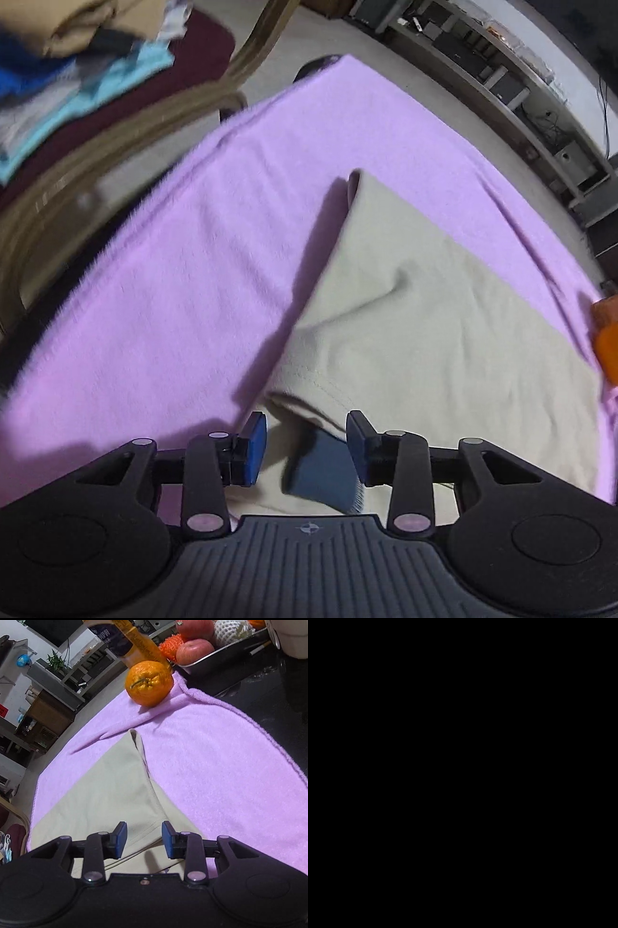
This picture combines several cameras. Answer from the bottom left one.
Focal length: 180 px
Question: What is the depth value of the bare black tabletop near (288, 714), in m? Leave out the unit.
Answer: 0.182

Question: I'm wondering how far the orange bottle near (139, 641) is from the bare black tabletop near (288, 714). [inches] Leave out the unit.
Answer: 12.8

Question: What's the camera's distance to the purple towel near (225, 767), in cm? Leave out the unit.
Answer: 20.9

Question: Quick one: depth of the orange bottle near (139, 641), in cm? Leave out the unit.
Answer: 31.2

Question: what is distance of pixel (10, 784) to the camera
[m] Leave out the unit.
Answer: 3.135

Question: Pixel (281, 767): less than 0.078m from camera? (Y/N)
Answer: N

